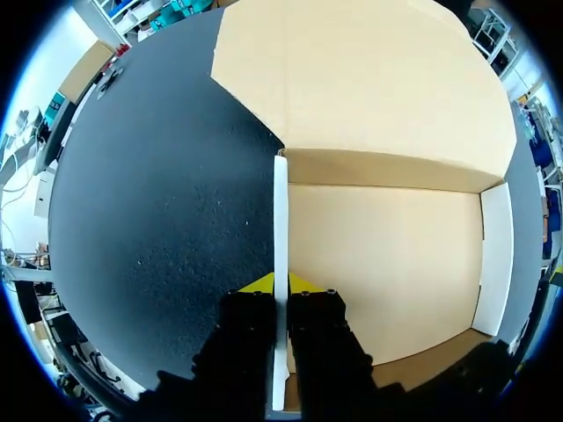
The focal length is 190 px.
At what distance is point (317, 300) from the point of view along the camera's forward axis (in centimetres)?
6.7

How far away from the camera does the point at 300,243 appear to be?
10.7cm

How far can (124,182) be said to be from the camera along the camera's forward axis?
0.131 m

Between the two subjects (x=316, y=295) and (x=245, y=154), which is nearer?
(x=316, y=295)

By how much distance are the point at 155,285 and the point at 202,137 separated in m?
0.124

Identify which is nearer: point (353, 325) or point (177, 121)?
point (353, 325)

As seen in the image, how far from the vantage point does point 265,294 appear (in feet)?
0.251

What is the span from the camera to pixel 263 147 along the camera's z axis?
123 mm

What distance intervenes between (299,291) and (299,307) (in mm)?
11

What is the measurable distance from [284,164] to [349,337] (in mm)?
79

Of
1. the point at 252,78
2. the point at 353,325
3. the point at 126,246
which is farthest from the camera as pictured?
the point at 126,246

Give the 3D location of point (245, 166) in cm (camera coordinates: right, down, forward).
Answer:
(-2.5, -2.7, 12.1)

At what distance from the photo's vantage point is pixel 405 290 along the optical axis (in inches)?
3.65

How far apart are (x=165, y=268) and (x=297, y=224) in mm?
103

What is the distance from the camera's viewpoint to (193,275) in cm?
11.1

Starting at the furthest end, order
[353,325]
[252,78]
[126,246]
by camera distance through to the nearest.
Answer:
[126,246]
[353,325]
[252,78]

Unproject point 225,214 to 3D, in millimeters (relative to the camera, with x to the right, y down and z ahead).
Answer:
(-37, 5, 116)

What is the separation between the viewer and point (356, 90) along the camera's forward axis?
2.38 inches

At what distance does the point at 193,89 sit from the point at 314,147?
0.498ft

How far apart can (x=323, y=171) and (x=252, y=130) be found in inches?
2.52

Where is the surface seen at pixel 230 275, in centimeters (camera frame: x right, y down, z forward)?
(-3.4, 4.4, 10.9)

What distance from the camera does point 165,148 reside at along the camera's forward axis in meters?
0.132

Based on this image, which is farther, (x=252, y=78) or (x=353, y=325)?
(x=353, y=325)
